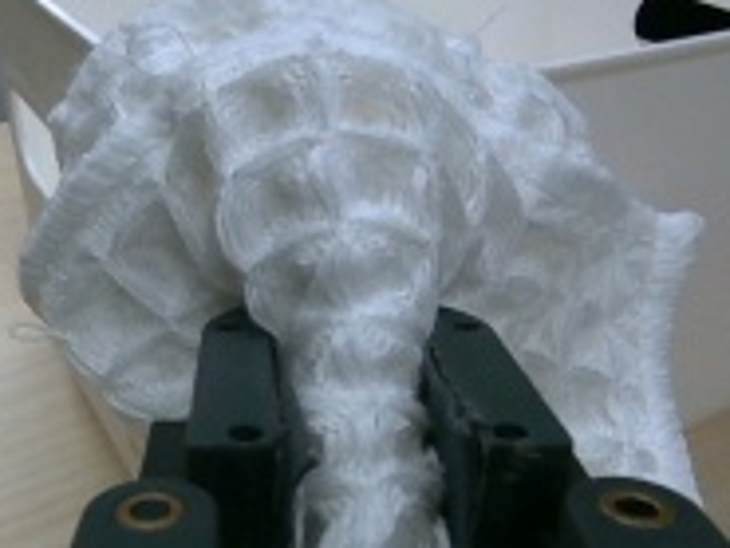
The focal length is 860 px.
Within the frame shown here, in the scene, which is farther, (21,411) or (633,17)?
(633,17)

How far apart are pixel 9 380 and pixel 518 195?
23.7 cm

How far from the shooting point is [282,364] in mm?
95

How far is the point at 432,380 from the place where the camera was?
9.1 cm

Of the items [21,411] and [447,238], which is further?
[21,411]

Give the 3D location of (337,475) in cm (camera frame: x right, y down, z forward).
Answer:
(-0.3, 2.0, 8.6)

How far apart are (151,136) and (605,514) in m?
0.068

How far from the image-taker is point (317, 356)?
0.093 m

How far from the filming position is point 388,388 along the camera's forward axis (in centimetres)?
9.2

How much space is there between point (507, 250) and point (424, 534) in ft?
0.151

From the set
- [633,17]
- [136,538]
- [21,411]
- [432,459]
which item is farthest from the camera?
[633,17]

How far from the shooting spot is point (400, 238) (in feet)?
0.314

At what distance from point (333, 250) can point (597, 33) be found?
32.0 cm

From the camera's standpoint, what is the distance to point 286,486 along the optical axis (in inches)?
3.20

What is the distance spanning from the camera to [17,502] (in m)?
0.248

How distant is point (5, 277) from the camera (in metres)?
0.350

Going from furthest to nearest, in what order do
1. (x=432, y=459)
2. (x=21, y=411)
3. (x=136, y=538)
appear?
1. (x=21, y=411)
2. (x=432, y=459)
3. (x=136, y=538)

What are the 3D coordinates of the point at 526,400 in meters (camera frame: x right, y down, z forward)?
(0.015, 0.012, 0.085)

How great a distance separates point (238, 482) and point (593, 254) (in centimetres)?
7.0

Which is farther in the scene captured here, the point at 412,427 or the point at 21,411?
the point at 21,411

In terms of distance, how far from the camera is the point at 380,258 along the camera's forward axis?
0.094 m

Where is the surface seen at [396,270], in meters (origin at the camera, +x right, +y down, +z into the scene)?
(0.003, 0.000, 0.096)
